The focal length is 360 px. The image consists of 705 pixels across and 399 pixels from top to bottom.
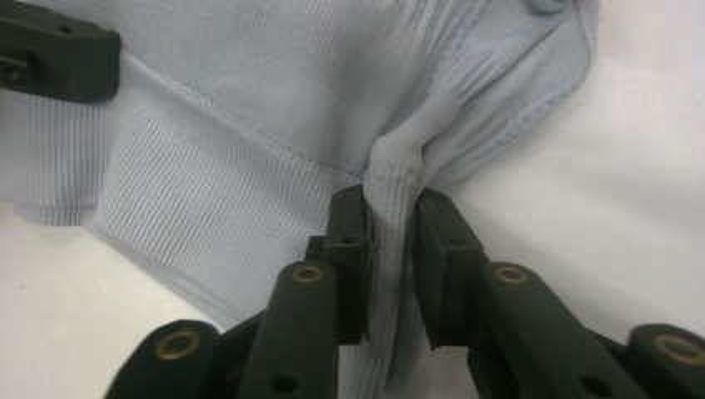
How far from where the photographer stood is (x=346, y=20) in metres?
0.100

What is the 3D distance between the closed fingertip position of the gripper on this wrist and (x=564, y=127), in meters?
0.072

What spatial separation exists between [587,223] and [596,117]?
0.038 meters

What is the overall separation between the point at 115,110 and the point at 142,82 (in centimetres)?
1.4

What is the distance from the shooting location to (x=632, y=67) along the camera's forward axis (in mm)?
124

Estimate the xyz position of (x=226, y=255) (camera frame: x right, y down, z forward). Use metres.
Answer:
(-0.036, 0.016, 0.103)

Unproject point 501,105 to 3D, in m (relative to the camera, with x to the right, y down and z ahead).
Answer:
(0.041, -0.026, 0.098)

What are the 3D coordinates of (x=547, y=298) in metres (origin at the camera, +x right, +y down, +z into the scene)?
(0.034, 0.017, 0.061)

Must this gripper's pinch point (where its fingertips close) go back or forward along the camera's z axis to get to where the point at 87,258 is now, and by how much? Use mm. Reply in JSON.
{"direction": "forward", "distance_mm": 24}

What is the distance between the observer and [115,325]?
5.01 inches

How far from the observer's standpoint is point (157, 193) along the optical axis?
0.105 metres

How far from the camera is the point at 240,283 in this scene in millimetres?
103

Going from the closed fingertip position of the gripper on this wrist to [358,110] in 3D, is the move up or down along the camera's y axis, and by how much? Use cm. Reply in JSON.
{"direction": "up", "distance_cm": 3.5}

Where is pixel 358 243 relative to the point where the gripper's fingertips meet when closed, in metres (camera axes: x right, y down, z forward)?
(-0.008, 0.001, -0.037)

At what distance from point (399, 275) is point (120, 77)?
3.96 inches

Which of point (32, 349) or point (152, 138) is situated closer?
point (152, 138)

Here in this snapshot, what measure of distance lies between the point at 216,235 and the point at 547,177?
0.106 m

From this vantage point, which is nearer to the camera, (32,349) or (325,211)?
(325,211)

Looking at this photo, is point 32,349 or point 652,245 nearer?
point 652,245

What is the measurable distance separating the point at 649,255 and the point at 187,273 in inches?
5.42

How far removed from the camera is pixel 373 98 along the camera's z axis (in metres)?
0.107

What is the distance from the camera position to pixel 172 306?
0.109m

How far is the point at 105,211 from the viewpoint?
0.108 m

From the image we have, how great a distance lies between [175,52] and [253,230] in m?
0.056

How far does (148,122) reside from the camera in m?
0.110
